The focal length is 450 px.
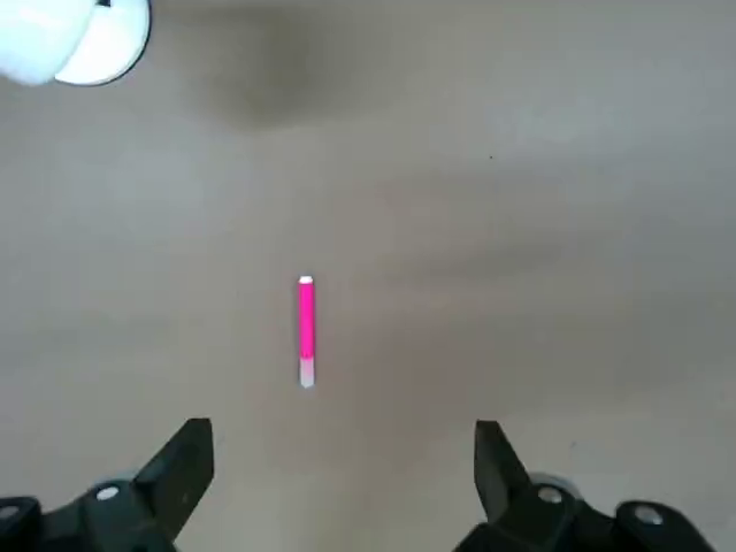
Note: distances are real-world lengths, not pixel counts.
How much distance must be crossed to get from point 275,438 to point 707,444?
23.24 inches

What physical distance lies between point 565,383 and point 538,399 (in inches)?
1.56

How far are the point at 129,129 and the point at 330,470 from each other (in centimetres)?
46.2

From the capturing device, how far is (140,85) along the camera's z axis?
0.45m

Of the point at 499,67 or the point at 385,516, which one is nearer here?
the point at 499,67

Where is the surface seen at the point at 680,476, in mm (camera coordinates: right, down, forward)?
(437, 274, 623)

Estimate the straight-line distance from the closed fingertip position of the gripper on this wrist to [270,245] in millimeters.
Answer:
369

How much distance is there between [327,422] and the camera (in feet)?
1.82

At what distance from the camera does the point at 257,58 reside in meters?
0.45

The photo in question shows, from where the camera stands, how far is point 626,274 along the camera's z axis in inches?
21.43

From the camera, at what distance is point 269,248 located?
0.50m

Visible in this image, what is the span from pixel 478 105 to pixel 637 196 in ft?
0.72

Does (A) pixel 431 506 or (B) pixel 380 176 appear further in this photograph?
(A) pixel 431 506

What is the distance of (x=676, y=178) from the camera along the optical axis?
1.713ft

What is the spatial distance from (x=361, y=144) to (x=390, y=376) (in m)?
0.28

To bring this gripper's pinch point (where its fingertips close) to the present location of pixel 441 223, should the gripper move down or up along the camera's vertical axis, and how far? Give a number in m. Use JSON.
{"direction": "up", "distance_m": 0.118}

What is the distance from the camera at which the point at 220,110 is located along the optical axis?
0.46m

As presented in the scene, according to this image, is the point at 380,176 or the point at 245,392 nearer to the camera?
the point at 380,176

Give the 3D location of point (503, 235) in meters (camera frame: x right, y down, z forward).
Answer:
(0.155, -0.055, 0.519)

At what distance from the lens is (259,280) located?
507 mm

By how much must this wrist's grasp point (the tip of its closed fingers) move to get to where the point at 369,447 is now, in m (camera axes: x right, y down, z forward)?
(0.008, 0.161, 0.413)

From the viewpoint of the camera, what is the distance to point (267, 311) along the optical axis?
516 mm

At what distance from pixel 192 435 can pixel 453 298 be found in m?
0.43

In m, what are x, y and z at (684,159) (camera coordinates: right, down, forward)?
(0.368, -0.144, 0.518)

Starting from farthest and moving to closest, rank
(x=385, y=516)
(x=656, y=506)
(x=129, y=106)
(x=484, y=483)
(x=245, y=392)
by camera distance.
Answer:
1. (x=385, y=516)
2. (x=245, y=392)
3. (x=129, y=106)
4. (x=484, y=483)
5. (x=656, y=506)

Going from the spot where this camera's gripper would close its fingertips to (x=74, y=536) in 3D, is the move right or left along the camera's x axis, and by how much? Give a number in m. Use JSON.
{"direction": "left", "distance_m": 0.052}

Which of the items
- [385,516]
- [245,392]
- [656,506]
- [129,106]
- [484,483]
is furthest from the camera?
[385,516]
